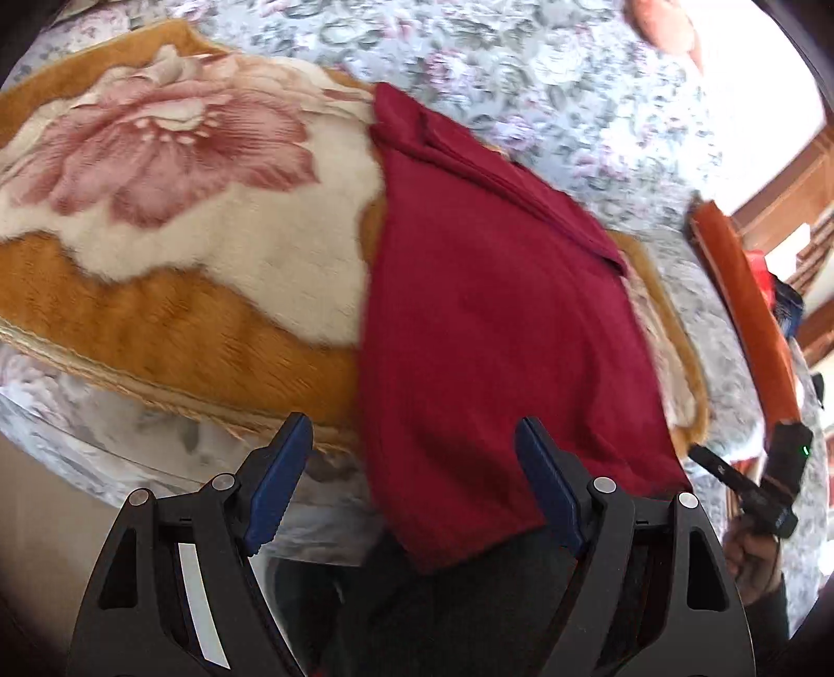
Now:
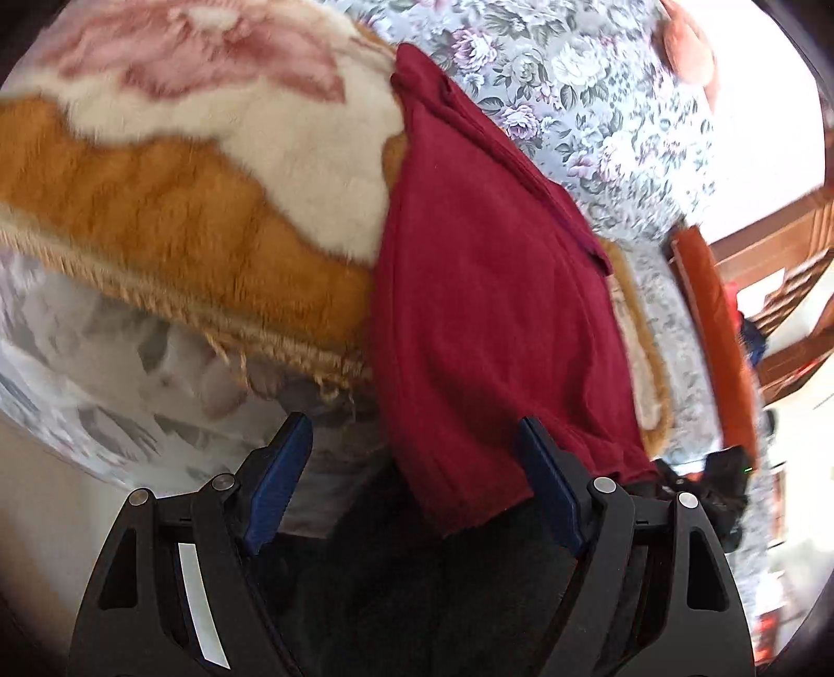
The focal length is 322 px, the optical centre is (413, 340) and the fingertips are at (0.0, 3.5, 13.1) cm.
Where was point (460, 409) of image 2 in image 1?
[443, 463]
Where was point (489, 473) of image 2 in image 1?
[470, 518]
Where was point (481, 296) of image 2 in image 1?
[470, 348]
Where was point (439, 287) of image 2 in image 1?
[425, 352]
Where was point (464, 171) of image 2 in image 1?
[450, 215]
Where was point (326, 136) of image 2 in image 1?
[301, 227]
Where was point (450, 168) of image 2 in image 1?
[433, 217]
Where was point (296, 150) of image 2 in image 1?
[274, 252]
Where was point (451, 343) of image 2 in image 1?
[434, 404]
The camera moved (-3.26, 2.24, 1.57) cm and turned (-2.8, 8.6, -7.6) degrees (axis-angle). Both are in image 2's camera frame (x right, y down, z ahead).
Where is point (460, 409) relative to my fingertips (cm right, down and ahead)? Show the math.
Match in image 1: (443, 463)
Lens distortion: small
Without the rotation = (443, 463) rotated by (2.8, -8.6, 7.6) degrees = (379, 445)
Parallax in x = 379 - 460 = -81 px
Pixels from centre = 379 - 413 = -34 px
Depth = (focal length * move right - pixels from centre * move ahead) / parallax = (322 * (-3.26) - (-34) * 1.57) / (-81) = (-1049.72 - (-53.38)) / (-81) = -996.34 / (-81) = 12.3 cm
Right of the camera = (x - centre x) * depth / focal length = (460 - 413) * 12.3 / 322 = 1.8 cm
Down from the camera = (y - centre y) * depth / focal length = (409 - 340) * 12.3 / 322 = 2.6 cm
Offset = (right, down, depth) - fingertips = (1.8, 2.6, 12.3) - (0.0, 3.5, 13.1) = (1.8, -0.9, -0.8) cm
Between the fingers? yes
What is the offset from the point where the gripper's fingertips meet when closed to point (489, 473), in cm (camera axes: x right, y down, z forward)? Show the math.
Match in image 1: (470, 518)
Lens distortion: large, but it mostly cancels out here
Without the rotation = (470, 518) rotated by (2.8, -8.6, 7.6) degrees = (398, 499)
Parallax in x = 398 - 489 = -91 px
Pixels from centre = 398 - 413 = -15 px
Depth = (focal length * move right - pixels from centre * move ahead) / parallax = (322 * (-3.26) - (-15) * 1.57) / (-91) = (-1049.72 - (-23.55)) / (-91) = -1026.17 / (-91) = 11.3 cm
Right of the camera ~ 2.9 cm
Down from the camera ~ 5.0 cm
Offset = (right, down, depth) - fingertips = (2.9, 5.0, 11.3) - (0.0, 3.5, 13.1) = (2.9, 1.5, -1.8) cm
Between the fingers? maybe
